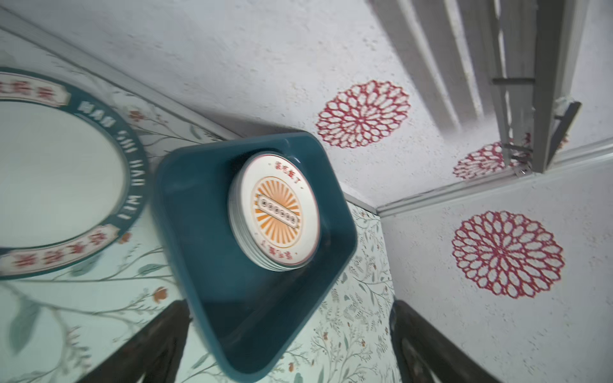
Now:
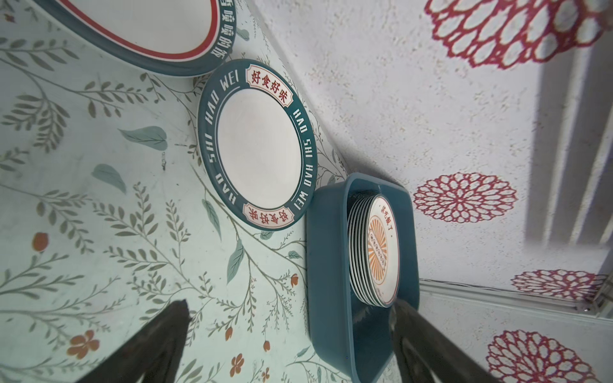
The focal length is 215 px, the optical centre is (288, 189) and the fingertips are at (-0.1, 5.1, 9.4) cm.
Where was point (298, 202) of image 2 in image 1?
[125, 211]
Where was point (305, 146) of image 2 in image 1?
[120, 141]
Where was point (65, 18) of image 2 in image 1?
out of view
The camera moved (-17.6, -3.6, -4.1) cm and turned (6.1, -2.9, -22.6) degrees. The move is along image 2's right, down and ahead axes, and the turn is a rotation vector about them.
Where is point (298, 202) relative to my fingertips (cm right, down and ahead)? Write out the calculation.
In image 1: (125, 211)
Lens distortion: small
Without the rotation = (125, 211) rotated by (-6.1, 2.9, 22.6) degrees = (141, 172)
Parallax in x = 141 - 298 = -157 px
Pixels from centre = 141 - 288 = -147 px
Depth = (focal length · move right - pixels from centre · move ahead) / parallax = (215 · (-17.6) - (-147) · (-4.1)) / (-157) = (-3784 - 602.7) / (-157) = -4386.7 / (-157) = 27.9 cm
Right of the camera = (x - centre x) · depth / focal length = (298 - 288) · 27.9 / 215 = 1.3 cm
Down from the camera = (y - centre y) · depth / focal length = (202 - 189) · 27.9 / 215 = 1.7 cm
From the fingertips = (right, down, depth) - fingertips = (1.3, 1.7, 27.9) - (-0.1, 5.1, 9.4) = (1.4, -3.4, 18.5) cm
If I closed now, would that point be between the fingertips? no
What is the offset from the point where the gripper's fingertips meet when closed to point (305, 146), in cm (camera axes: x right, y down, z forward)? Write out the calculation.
In image 1: (120, 141)
Lens distortion: small
Without the rotation = (120, 141) rotated by (-6.1, 2.9, 22.6) degrees = (166, 111)
Parallax in x = 166 - 305 = -139 px
Pixels from centre = 166 - 288 = -122 px
Depth = (focal length · move right - pixels from centre · move ahead) / parallax = (215 · (-17.6) - (-122) · (-4.1)) / (-139) = (-3784 - 500.2) / (-139) = -4284.2 / (-139) = 30.8 cm
Right of the camera ≈ 2.3 cm
Down from the camera ≈ -5.9 cm
From the fingertips = (right, down, depth) - fingertips = (2.3, -5.9, 30.8) - (-0.1, 5.1, 9.4) = (2.4, -11.0, 21.4) cm
If I closed now, would that point be between the fingertips? no
